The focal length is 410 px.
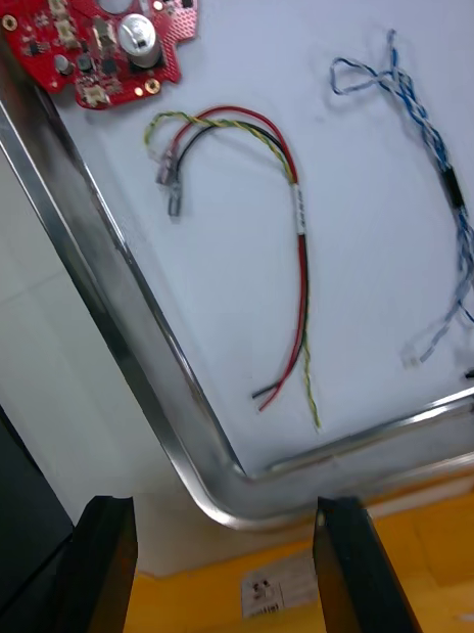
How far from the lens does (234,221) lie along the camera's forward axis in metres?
0.203

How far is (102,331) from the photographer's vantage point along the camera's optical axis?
194mm

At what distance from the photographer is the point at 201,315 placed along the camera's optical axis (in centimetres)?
21.8

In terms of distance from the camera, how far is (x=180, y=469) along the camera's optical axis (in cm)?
21.2

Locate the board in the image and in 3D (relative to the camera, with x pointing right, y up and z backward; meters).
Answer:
(104, 37), at (-0.061, 0.128, -0.180)

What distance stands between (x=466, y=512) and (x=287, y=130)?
8.67 inches

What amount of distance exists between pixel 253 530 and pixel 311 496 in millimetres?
37

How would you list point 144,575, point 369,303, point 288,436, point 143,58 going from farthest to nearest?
1. point 144,575
2. point 288,436
3. point 369,303
4. point 143,58

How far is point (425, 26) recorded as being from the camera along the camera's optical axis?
175 millimetres

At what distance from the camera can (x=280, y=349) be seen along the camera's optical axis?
219 mm

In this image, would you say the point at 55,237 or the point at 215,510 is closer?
the point at 55,237

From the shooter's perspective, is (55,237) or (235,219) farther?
(235,219)

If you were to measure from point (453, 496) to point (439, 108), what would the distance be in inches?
8.17

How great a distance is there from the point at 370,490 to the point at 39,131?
0.784 ft

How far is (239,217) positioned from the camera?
0.203m

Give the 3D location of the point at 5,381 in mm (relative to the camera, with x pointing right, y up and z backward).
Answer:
(-143, -41, -245)

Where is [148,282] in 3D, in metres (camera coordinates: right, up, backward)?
(-0.048, 0.018, -0.216)

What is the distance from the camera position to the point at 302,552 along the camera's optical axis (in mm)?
243
